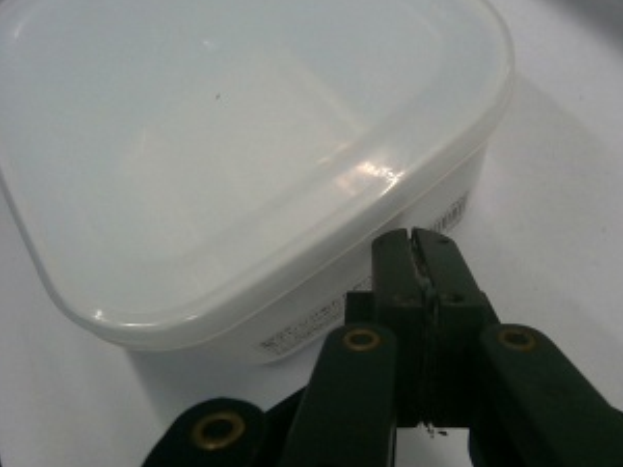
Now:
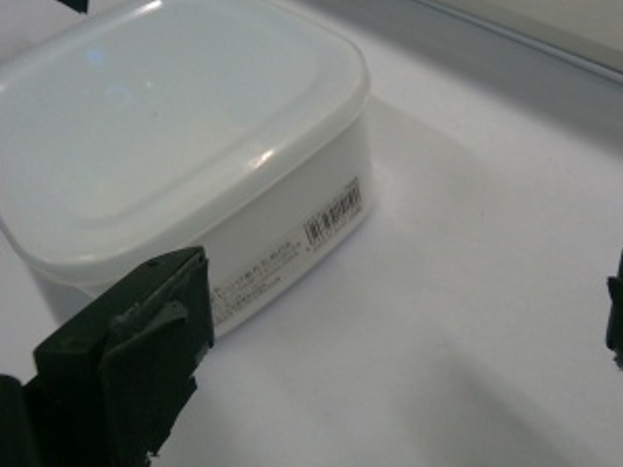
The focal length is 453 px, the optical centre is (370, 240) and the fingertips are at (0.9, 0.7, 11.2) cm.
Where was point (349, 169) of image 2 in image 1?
[463, 186]
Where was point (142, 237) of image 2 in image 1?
[216, 298]
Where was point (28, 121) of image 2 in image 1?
[55, 87]
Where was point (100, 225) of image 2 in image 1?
[159, 274]
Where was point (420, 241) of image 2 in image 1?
[523, 259]
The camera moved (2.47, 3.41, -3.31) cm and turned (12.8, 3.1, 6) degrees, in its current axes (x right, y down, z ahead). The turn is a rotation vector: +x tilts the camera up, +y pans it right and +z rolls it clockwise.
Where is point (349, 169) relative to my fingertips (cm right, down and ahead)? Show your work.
In image 1: (463, 186)
Lens distortion: small
Without the rotation = (463, 186) rotated by (-12.8, -3.1, -6) degrees = (437, 279)
Shift in y = 279 − 169 = 110 px
Pixels from centre = 279 − 240 = 39 px
Depth = (focal length × move down − pixels from centre × move ahead) ÷ shift = (453 × 3.41 − 39 × (-3.31)) ÷ 110 = (1544.73 − (-129.09)) ÷ 110 = 1673.82 ÷ 110 = 15.2 cm
Right of the camera = (x − centre x) × depth ÷ focal length = (349 − 370) × 15.2 ÷ 453 = -0.7 cm
Down from the camera = (y − centre y) × depth ÷ focal length = (169 − 240) × 15.2 ÷ 453 = -2.4 cm
From the fingertips = (right, down, depth) − fingertips = (-0.7, -2.4, 15.2) − (0.9, 0.7, 11.2) = (-1.6, -3.1, 4.0) cm
Between the fingers? no
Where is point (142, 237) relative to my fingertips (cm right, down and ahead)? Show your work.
In image 1: (216, 298)
Lens distortion: small
Without the rotation = (216, 298) rotated by (-12.8, -3.1, -6) degrees = (191, 427)
Shift in y = 427 − 237 = 190 px
Pixels from centre = 427 − 240 = 187 px
Depth = (focal length × move down − pixels from centre × move ahead) ÷ shift = (453 × 3.41 − 187 × (-3.31)) ÷ 190 = (1544.73 − (-618.97)) ÷ 190 = 2163.7 ÷ 190 = 11.4 cm
Right of the camera = (x − centre x) × depth ÷ focal length = (142 − 370) × 11.4 ÷ 453 = -5.7 cm
Down from the camera = (y − centre y) × depth ÷ focal length = (237 − 240) × 11.4 ÷ 453 = -0.1 cm
From the fingertips = (right, down, depth) − fingertips = (-5.7, -0.1, 11.4) − (0.9, 0.7, 11.2) = (-6.6, -0.8, 0.2) cm
Between the fingers? no
